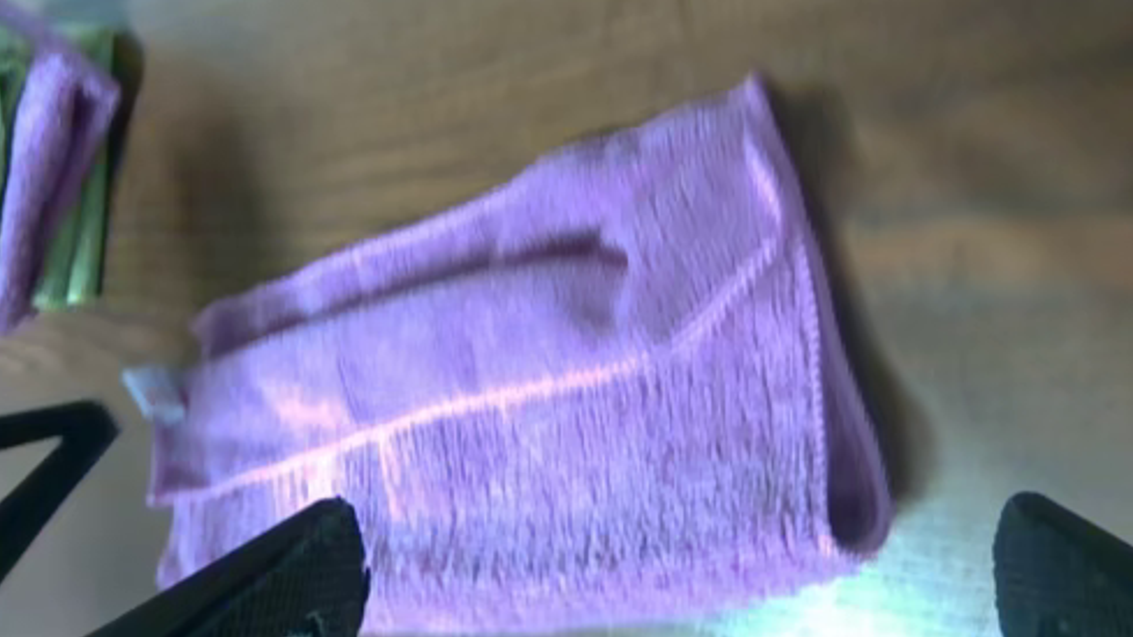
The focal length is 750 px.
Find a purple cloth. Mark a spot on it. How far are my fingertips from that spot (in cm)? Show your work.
Where the fingertips would meet: at (666, 558), depth ≈ 9.5 cm
Purple cloth: at (547, 374), depth ≈ 20.2 cm
Forward = object depth - fingertip depth = 20.2 - 9.5 = 10.7 cm
Right of the fingertips ≈ -3.2 cm
Down from the fingertips ≈ -1.0 cm
Distance = √(forward² + right² + down²) = √(10.7² + (-3.2)² + (-1.0)²) = 11.2 cm
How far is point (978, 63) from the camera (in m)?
0.162
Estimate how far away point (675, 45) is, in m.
0.204
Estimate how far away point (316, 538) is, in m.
0.085
